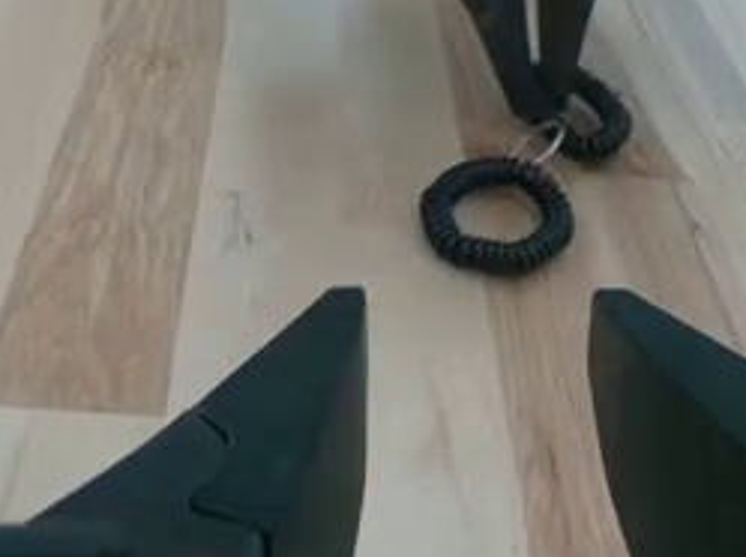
* **the black coil at (492, 256)_width:** 4.9 cm.
* **the black coil at (492, 256) distance to camera:** 29.2 cm.
